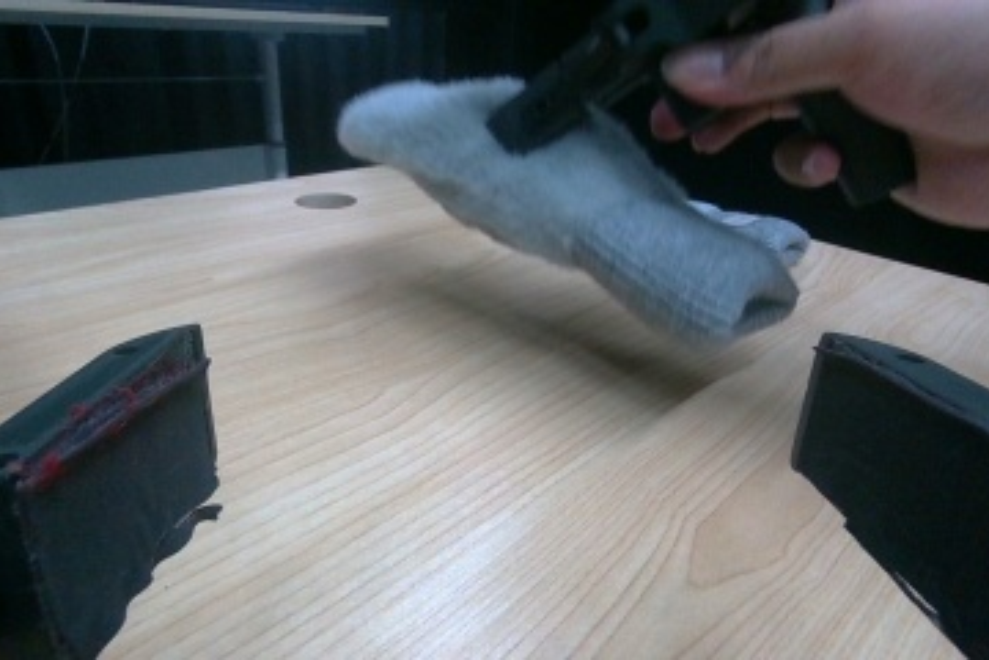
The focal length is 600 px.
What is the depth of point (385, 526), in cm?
17.5
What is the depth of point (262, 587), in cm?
15.4
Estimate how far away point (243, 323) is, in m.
0.289
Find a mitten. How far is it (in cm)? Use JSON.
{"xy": [608, 207], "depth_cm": 23.7}
